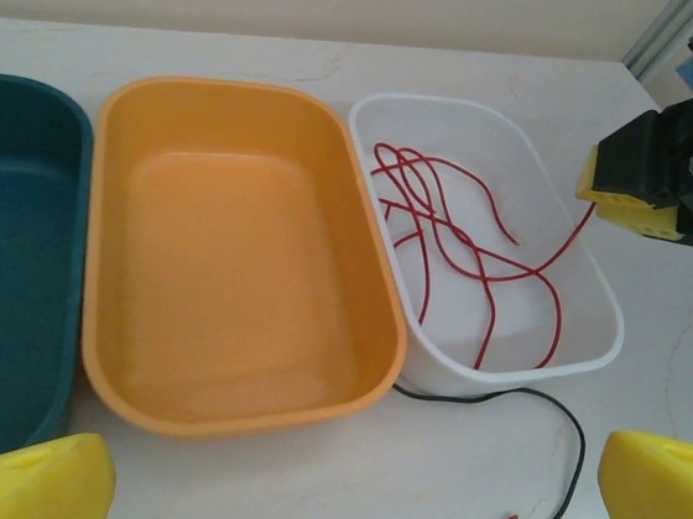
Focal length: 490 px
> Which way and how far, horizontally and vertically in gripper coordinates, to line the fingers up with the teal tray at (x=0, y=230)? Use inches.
8.7 inches to the left / 1.3 inches down
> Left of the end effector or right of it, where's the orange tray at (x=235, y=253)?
Left
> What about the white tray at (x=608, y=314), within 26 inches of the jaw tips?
Yes
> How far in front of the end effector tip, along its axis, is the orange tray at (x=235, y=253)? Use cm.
24.6 centimetres
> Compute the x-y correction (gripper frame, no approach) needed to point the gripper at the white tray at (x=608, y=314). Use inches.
7.0 inches to the right / 3.8 inches down
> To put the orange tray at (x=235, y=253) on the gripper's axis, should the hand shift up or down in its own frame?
Down
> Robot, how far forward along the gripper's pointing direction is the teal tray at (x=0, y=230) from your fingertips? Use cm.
21.6 centimetres
